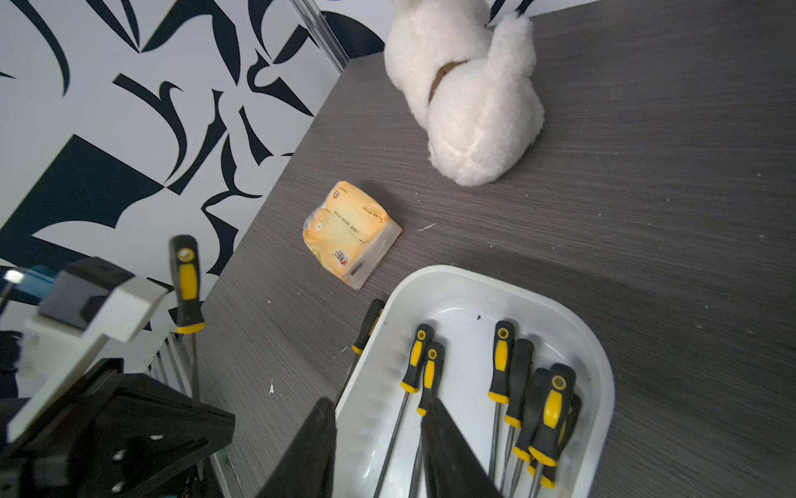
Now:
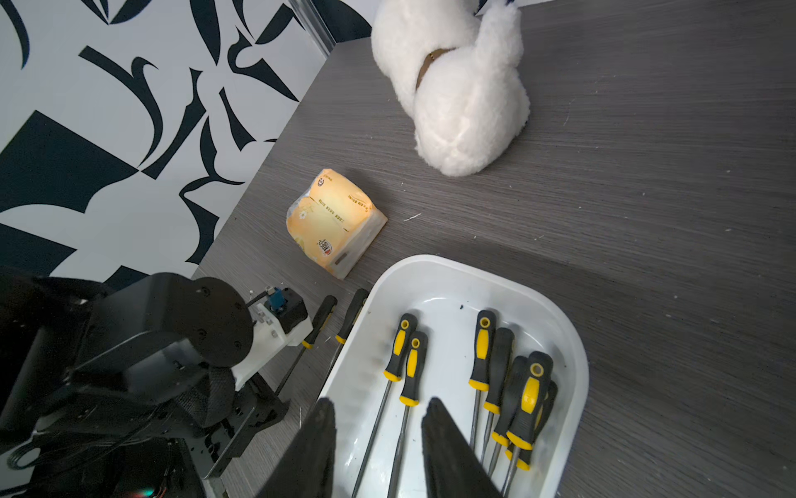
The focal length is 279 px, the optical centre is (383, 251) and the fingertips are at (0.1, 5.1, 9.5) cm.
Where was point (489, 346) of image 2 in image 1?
[508, 357]
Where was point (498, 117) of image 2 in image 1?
[512, 127]
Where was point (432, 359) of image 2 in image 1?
[450, 371]
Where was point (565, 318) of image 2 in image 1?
[588, 329]
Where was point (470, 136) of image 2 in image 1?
[484, 146]
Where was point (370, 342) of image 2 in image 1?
[387, 352]
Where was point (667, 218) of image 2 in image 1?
[694, 224]
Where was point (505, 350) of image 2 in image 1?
[526, 362]
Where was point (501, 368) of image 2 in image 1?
[521, 381]
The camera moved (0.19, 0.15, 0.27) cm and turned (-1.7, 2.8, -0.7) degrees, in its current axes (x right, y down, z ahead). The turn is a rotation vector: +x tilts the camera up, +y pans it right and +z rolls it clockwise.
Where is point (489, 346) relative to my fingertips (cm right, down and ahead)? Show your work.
In image 1: (508, 357)
Lens distortion: small
With the camera's turn undone = (508, 357) rotated by (1.7, -2.8, 0.7) degrees = (490, 347)
Shift in x = 490 − 489 = 1 px, too small to triangulate
Depth ≈ 23.2 cm
Right of the camera ≈ 8.9 cm
Down from the camera ≈ 7.4 cm
From the fingertips = (right, down, depth) − fingertips = (8.9, 7.4, 23.2) − (0.1, 5.1, 9.5) = (8.8, 2.3, 13.7) cm
Between the fingers? no
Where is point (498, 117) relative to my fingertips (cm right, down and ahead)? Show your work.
In image 1: (512, 127)
Lens distortion: small
With the camera's turn undone = (512, 127) rotated by (1.7, -2.8, 0.7) degrees = (499, 121)
Shift in y = 121 − 117 = 4 px, too small to triangulate
Depth ≈ 24.7 cm
Right of the camera ≈ 10.3 cm
Down from the camera ≈ -11.1 cm
From the fingertips = (right, down, depth) − fingertips = (10.3, -11.1, 24.7) − (0.1, 5.1, 9.5) = (10.2, -16.2, 15.2) cm
Between the fingers? no
